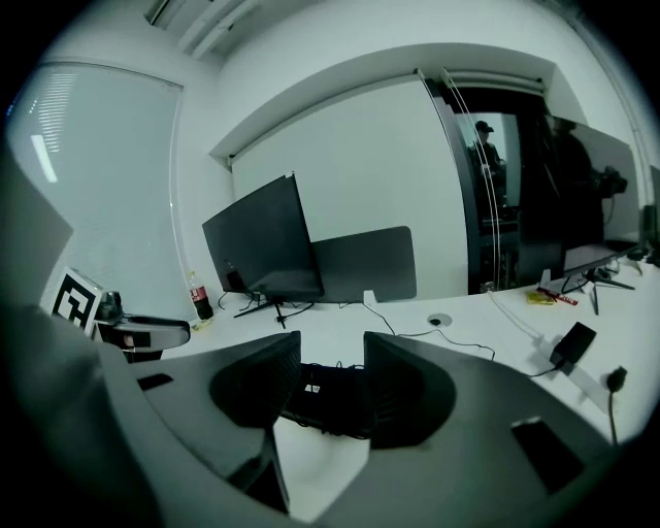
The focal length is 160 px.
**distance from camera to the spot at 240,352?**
61 mm

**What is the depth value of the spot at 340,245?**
520 mm

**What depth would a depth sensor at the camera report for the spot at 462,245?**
542 mm

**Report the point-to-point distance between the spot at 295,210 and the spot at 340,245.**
190 mm

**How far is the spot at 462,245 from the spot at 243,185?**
1284 mm

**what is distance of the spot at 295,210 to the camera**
413 mm

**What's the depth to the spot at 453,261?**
568 mm

